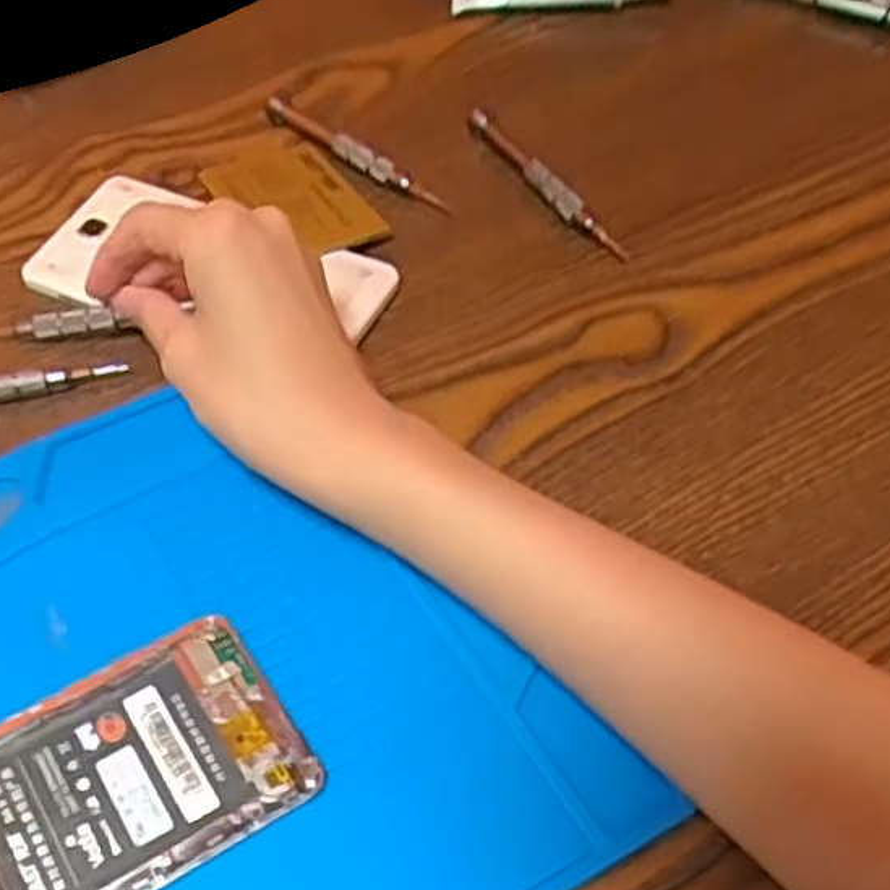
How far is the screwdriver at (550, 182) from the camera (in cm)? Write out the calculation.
Opposite edges: (472, 110), (624, 262)
Physical span across the view ≈ 9.1 cm
Span in pixels = √((624 − 472)² + (262 − 110)²) = 215 px
Focal length ≈ 1030 px
Depth = focal length × physical span ÷ span in pixels = 1030 × 9.1 ÷ 215 = 43.6 cm
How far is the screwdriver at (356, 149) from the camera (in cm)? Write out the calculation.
Opposite edges: (266, 104), (447, 208)
Physical span across the view ≈ 9.2 cm
Span in pixels = √((447 − 266)² + (208 − 104)²) = 209 px
Depth = focal length × physical span ÷ span in pixels = 1030 × 9.2 ÷ 209 = 45.3 cm
